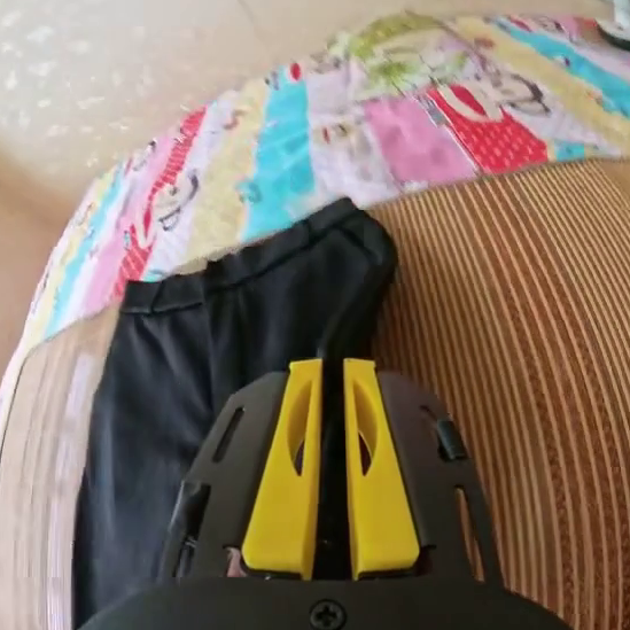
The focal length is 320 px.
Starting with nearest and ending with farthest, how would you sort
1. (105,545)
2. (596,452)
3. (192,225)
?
(596,452) < (105,545) < (192,225)

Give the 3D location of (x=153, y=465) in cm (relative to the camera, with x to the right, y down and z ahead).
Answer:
(-15.7, 13.7, 26.3)

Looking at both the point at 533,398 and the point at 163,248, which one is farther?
the point at 163,248

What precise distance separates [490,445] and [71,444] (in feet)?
1.673

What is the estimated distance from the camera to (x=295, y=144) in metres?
0.498

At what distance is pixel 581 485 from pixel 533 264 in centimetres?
17.7

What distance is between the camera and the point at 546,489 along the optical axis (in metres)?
0.150

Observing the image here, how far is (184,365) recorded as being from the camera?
0.301m

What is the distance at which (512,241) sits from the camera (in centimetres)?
25.4

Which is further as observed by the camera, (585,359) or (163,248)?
(163,248)

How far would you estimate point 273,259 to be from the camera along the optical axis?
1.022 ft

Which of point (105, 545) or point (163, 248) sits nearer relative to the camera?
point (105, 545)

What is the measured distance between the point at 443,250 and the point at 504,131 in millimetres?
223

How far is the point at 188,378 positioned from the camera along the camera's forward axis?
0.957 feet

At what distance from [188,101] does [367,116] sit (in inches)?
28.23

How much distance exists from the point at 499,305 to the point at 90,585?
20.04 inches

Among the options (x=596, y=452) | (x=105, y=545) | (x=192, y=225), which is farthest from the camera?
(x=192, y=225)

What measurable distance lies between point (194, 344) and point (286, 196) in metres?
0.234

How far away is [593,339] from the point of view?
0.183 m

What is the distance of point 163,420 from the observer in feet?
0.933

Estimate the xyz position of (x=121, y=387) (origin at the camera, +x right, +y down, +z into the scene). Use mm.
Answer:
(-225, 75, 327)

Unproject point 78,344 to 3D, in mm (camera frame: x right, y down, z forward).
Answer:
(-417, 37, 482)

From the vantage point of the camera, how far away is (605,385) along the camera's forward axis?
0.164 meters
